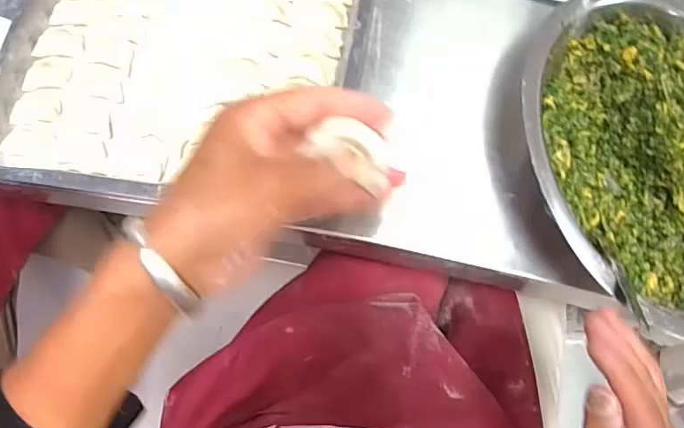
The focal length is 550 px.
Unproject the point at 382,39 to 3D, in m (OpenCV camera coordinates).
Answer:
(0.039, -0.158, 0.476)

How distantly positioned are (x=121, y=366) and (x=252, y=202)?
0.105 metres

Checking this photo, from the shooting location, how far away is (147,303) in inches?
9.35

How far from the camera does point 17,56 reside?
1.468ft

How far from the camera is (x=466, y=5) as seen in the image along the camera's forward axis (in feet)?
6.048

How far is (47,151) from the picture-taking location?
1.419ft

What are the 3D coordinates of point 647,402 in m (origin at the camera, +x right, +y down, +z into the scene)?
(0.162, 0.087, 0.239)

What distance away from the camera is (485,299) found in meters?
0.525

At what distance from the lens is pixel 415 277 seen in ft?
1.775

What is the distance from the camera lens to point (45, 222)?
2.093ft

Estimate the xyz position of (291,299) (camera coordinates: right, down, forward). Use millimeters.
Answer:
(-45, 77, 488)

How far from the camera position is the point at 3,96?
0.440 meters

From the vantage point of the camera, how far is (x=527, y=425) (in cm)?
44.9
